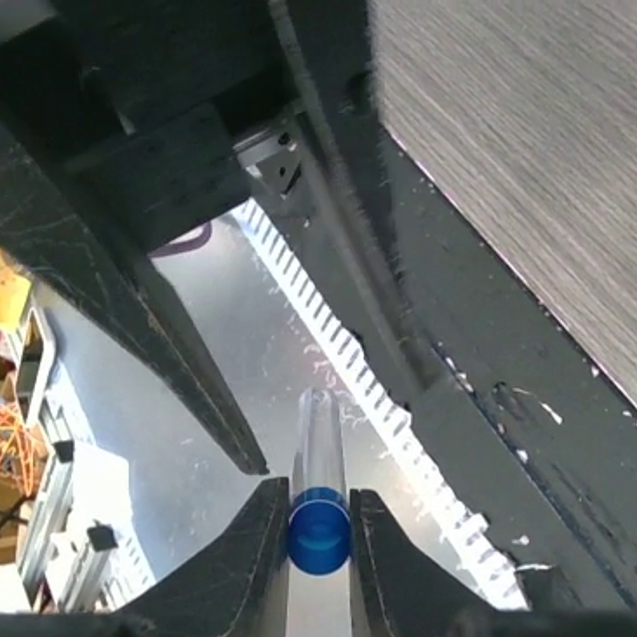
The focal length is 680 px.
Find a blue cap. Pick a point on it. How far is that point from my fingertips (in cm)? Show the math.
Where the fingertips would meet: pixel (318, 499), depth ~ 14.9 cm
Blue cap: pixel (319, 540), depth ~ 13.1 cm
Ahead = object depth - fingertip depth = 13.1 - 14.9 = -1.8 cm
Right of the fingertips ~ 0.0 cm
Down from the fingertips ~ 0.6 cm
Total distance = sqrt(ahead**2 + right**2 + down**2) = sqrt((-1.8)**2 + 0.0**2 + 0.6**2) = 1.9 cm
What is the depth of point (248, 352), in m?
0.508
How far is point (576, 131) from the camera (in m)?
0.303
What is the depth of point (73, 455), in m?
0.764
